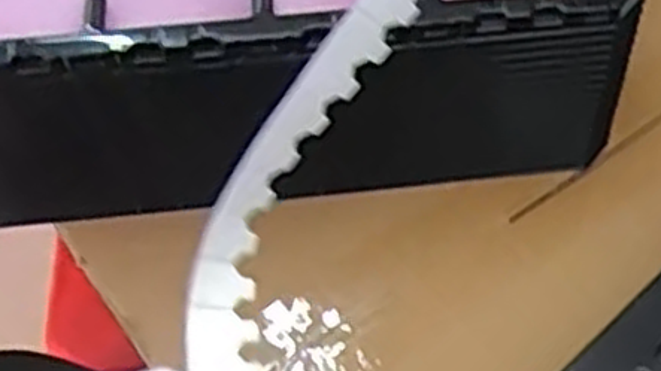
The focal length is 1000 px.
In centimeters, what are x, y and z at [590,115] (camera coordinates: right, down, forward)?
(14.7, -4.0, 55.7)

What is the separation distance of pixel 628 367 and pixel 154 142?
273 millimetres

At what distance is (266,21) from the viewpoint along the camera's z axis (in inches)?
19.59

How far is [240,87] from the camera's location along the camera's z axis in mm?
522

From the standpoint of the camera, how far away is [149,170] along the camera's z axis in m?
0.57

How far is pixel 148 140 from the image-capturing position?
0.55m

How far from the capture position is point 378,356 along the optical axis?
21.55 inches

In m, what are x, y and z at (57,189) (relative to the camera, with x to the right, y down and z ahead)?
(-0.149, 0.003, 0.579)

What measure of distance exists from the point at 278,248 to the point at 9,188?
14.9cm

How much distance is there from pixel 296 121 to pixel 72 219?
8.82 inches

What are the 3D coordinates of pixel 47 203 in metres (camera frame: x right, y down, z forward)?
(-0.157, 0.010, 0.588)

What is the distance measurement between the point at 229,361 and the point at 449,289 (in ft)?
0.60

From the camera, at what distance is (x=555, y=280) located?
0.56 metres

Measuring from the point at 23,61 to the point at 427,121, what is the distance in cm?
20.5

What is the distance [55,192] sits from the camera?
0.58 meters

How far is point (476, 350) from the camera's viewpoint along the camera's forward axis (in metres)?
0.54

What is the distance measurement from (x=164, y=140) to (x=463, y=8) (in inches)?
6.92

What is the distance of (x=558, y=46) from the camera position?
500 millimetres
